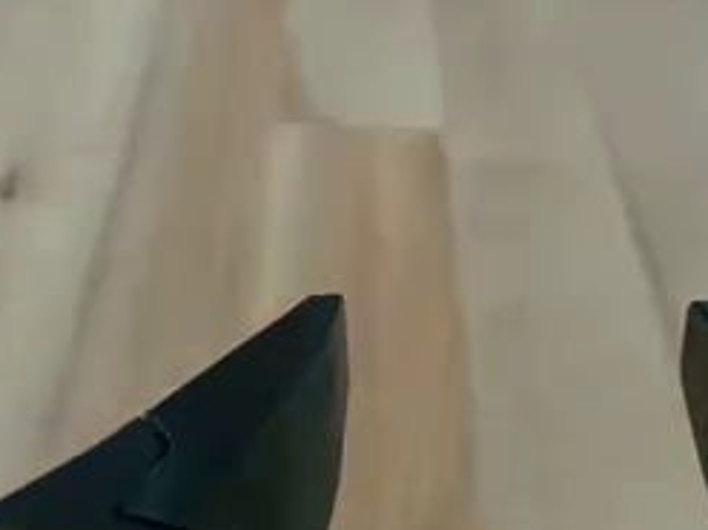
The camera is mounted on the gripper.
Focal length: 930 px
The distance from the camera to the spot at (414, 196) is 226 mm.
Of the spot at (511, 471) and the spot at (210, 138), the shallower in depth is the spot at (511, 471).
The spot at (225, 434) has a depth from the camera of 73 mm.
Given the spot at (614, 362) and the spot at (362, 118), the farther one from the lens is the spot at (362, 118).
